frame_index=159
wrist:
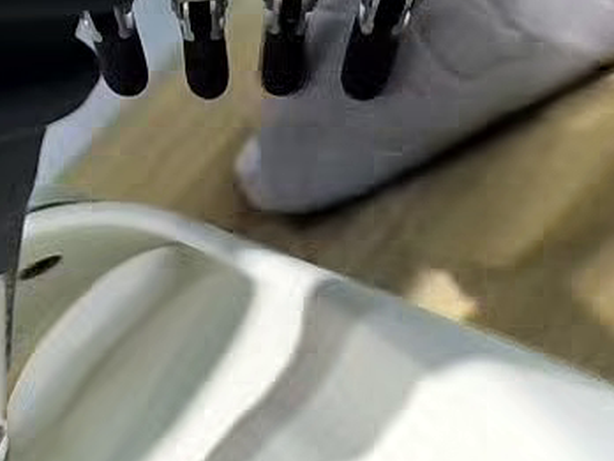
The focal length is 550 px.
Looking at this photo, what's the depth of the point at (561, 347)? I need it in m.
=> 0.142
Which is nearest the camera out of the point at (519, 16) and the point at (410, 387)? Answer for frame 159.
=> point at (410, 387)
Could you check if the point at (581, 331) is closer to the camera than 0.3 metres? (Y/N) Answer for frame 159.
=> Y
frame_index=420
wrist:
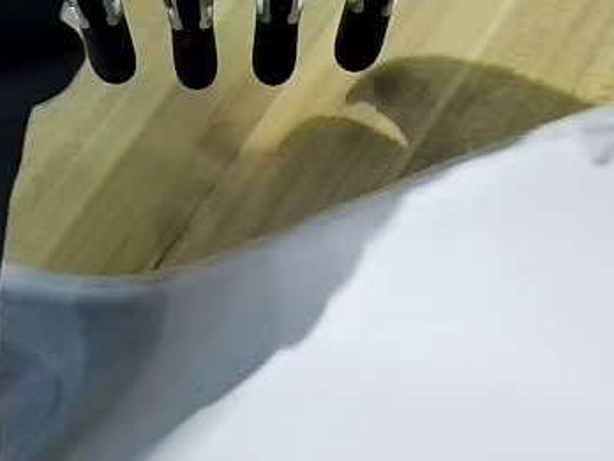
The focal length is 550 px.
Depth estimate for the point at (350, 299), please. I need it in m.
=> 0.130
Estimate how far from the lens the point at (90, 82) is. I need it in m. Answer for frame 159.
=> 0.062
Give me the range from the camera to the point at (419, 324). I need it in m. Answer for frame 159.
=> 0.113
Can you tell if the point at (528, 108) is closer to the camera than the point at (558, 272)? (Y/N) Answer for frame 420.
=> N
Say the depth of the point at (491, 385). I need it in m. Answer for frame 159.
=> 0.100
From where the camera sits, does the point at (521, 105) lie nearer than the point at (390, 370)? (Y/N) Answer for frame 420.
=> N
